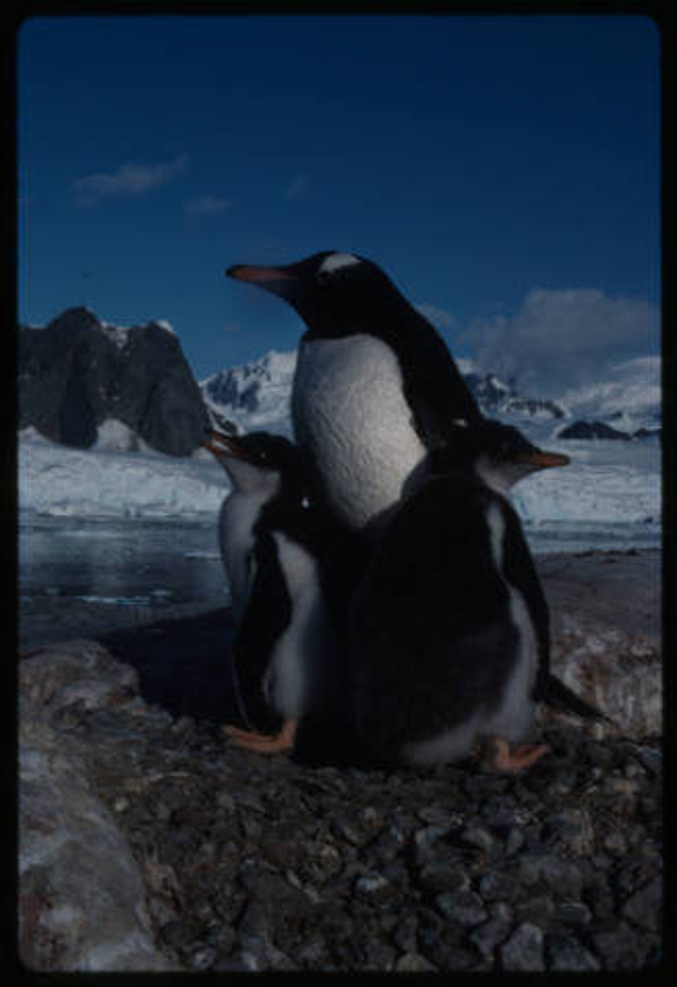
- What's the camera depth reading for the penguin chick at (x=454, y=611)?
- 1.76 meters.
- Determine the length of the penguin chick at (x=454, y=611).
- 0.48 meters.
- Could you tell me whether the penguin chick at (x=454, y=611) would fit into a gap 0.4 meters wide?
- Yes.
